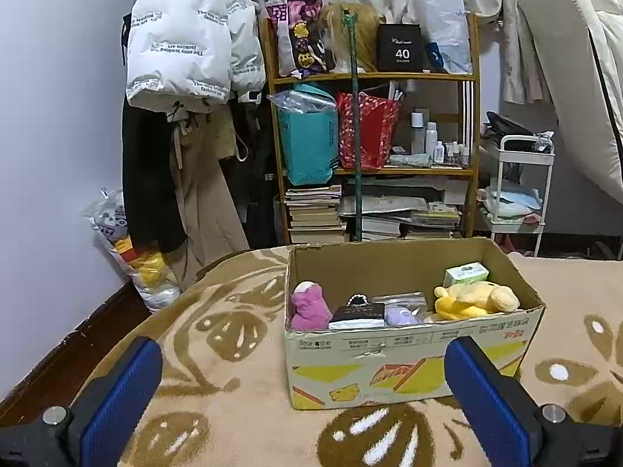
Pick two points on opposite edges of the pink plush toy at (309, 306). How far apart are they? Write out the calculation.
Real size ≈ 3.3 cm
Opposite edges: (291, 306), (328, 307)
Apparent size = √((328 − 291)² + (307 − 306)²) = 37 px
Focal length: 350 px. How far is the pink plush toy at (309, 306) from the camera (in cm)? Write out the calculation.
Depth = focal length × real size / apparent size = 350 × 3.3 / 37 = 31.2 cm
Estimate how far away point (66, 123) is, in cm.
91.8
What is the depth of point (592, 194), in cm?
119.9
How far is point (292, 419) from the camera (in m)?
0.32
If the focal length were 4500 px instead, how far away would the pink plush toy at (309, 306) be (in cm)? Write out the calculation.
Depth = focal length × real size / apparent size = 4500 × 3.3 / 37 = 401.4 cm
